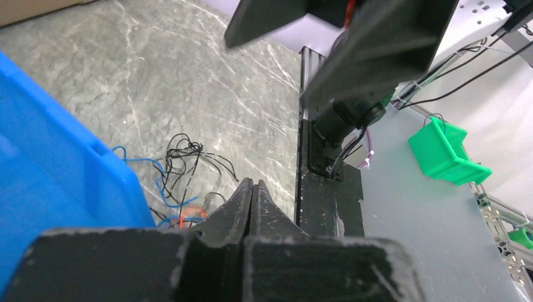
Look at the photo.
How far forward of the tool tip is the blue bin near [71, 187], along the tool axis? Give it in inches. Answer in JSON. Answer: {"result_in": 2.0}
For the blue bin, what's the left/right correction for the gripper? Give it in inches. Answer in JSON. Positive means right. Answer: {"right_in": -6.9}
